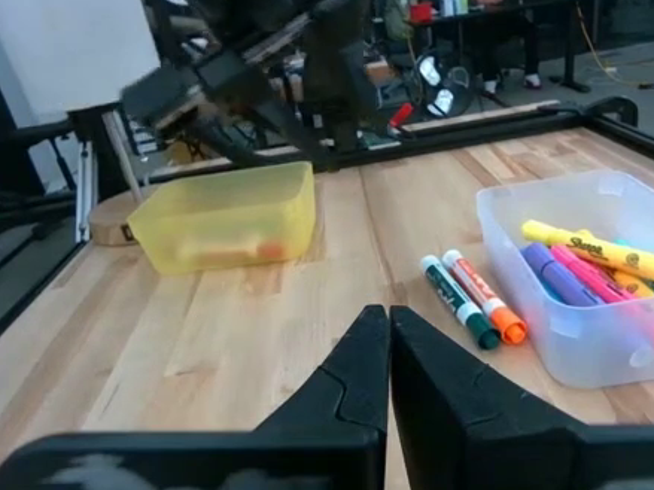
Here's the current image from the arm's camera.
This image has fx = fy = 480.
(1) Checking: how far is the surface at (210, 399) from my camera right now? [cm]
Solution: 33.8 centimeters
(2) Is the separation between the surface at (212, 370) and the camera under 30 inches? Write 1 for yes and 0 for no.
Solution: 1
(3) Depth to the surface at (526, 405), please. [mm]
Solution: 62 millimeters
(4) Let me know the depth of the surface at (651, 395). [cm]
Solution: 26.9 centimeters
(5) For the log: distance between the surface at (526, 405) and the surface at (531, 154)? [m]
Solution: 0.674 meters
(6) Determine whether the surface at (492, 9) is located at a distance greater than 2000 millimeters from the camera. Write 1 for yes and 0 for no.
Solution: 1
